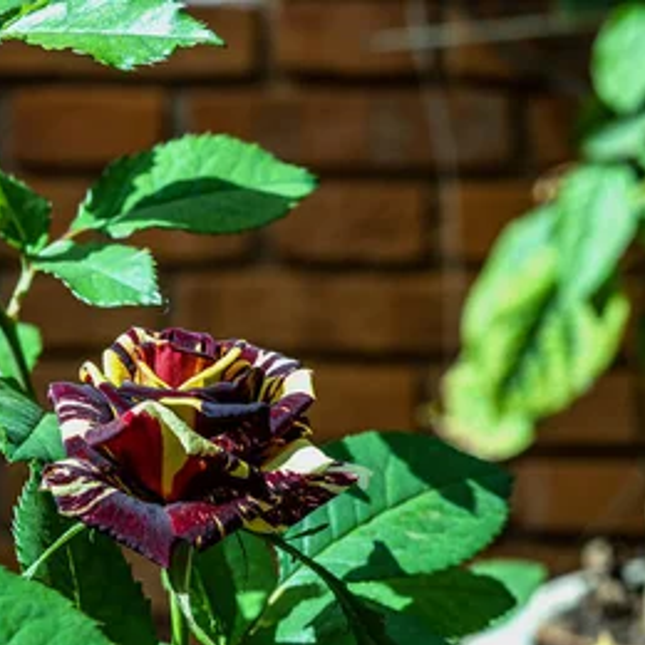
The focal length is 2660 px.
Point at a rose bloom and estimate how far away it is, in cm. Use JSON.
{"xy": [189, 442], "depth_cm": 67.7}
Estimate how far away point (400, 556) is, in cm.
73.4
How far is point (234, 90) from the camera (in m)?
1.507
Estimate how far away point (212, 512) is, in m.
0.681
